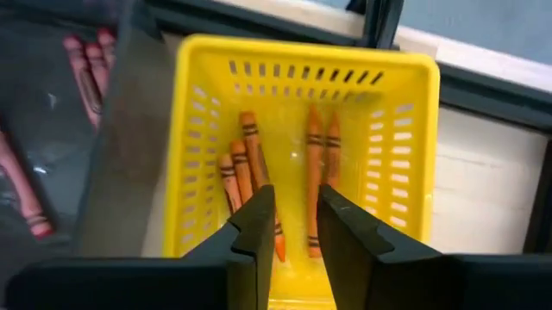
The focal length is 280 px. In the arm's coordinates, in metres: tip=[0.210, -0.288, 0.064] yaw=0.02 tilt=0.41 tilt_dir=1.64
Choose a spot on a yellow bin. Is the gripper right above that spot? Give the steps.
Yellow bin: pixel (300, 147)
Going straight down, the gripper lands at: (294, 189)
Error right in the image ≈ 0.003 m
Error up in the image ≈ 0.025 m
Image right, in the arm's axes = (cos(yaw), sin(yaw)) = (cos(0.02), sin(0.02)) = (1.000, 0.020)
Image up, in the arm's axes = (-sin(yaw), cos(yaw)) = (-0.020, 1.000)
Move = error right × image right + error up × image up = 0.003 × (1.000, 0.020) + 0.025 × (-0.020, 1.000) = (0.003, 0.025) m
Goal = tip + move = (0.210, -0.288) + (0.003, 0.025) = (0.213, -0.263) m
Length of the move = √(0.003² + 0.025²) = 0.025 m
Lined up (within 0.02 m)? 0.025 ≥ 0.02, so no
